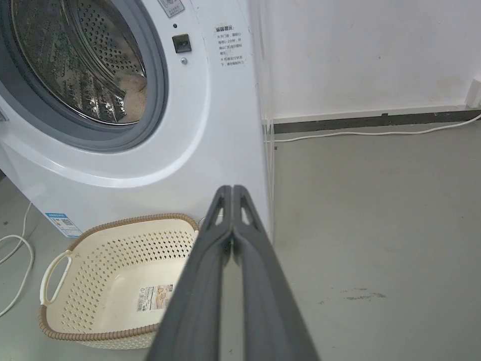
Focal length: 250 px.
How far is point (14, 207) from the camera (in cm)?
95.1
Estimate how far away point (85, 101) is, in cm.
55.5
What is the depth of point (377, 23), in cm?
68.0
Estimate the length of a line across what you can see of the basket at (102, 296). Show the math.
True size ≈ 24.8 cm
Edge pixels: (83, 343), (136, 217)
Size in the image = √((136 − 83)² + (343 − 217)²) = 137 px
